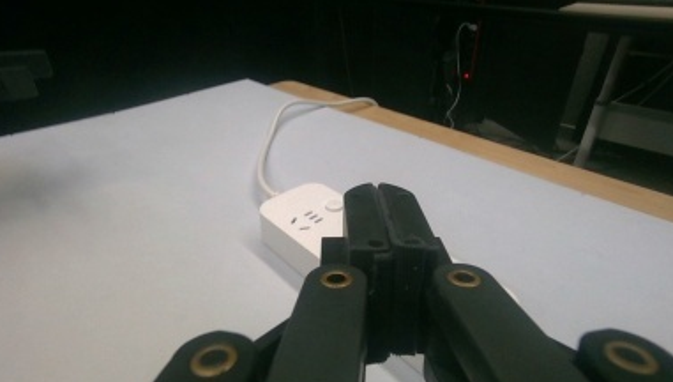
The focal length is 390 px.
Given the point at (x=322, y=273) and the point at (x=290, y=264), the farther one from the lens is the point at (x=290, y=264).
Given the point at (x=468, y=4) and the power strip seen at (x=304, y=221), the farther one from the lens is the point at (x=468, y=4).
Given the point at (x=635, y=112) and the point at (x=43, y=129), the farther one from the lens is the point at (x=635, y=112).
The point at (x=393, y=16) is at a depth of 161.8 centimetres.
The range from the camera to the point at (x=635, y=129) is 152.5 centimetres.
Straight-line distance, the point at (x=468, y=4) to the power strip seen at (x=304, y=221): 113.9 centimetres.
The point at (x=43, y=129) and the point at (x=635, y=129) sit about 189.0 centimetres from each other.
